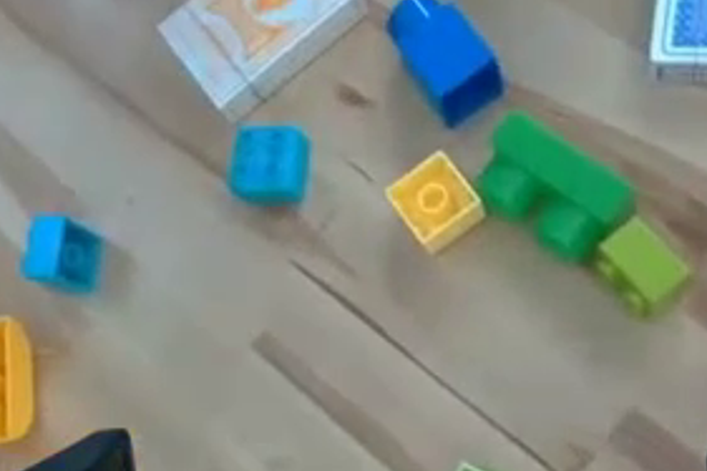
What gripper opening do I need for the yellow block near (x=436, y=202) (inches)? 1.3 inches
